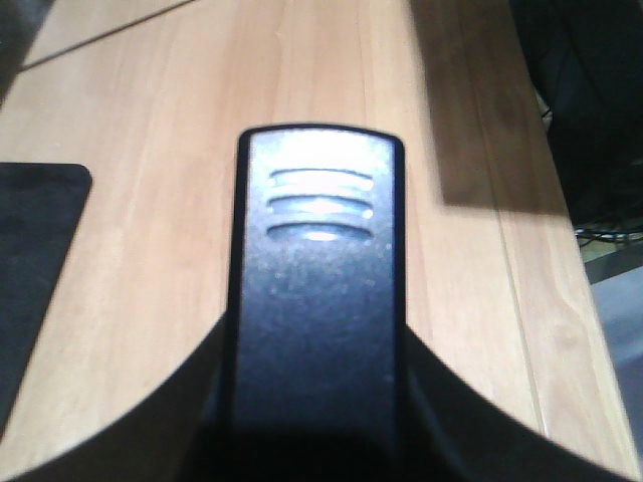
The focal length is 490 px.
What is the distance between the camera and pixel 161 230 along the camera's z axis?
0.916 feet

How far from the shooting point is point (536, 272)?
26.7 cm

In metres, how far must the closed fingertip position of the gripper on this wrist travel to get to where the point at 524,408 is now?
0.161

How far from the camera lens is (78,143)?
1.047ft

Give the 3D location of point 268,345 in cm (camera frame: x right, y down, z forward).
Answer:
(-0.6, 2.0, 7.8)

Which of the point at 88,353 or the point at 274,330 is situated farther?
the point at 88,353

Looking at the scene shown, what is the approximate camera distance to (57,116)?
1.096 ft

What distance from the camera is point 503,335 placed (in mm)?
250

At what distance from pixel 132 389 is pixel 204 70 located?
0.721 ft

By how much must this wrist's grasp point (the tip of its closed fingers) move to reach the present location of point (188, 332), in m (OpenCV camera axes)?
(-0.059, 0.026, 0.125)

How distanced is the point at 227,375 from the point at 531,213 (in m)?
0.252

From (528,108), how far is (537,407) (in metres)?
0.190

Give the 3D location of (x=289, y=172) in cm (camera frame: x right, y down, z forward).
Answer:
(-0.3, -0.8, 8.8)

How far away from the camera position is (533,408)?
0.763 feet

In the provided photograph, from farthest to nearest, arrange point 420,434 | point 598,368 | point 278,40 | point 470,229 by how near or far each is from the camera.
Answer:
point 278,40 > point 470,229 > point 598,368 > point 420,434

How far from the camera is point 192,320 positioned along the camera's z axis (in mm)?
249

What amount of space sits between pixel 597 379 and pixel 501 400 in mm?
48

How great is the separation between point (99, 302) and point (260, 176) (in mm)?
202

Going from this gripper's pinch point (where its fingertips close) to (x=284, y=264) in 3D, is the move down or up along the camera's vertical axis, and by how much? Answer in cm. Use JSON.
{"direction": "up", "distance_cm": 2.2}

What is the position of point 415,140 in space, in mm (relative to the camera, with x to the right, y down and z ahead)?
(68, -50, 314)

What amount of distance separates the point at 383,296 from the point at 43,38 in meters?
0.397

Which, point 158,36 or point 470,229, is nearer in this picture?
point 470,229

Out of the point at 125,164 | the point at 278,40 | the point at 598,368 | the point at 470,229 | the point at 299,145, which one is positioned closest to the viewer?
the point at 299,145

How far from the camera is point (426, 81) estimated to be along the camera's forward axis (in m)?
0.341

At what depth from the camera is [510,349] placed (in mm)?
246

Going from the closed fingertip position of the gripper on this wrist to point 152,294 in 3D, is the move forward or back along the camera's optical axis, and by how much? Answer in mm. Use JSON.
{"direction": "forward", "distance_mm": 137}

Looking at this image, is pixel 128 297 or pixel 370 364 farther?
pixel 128 297
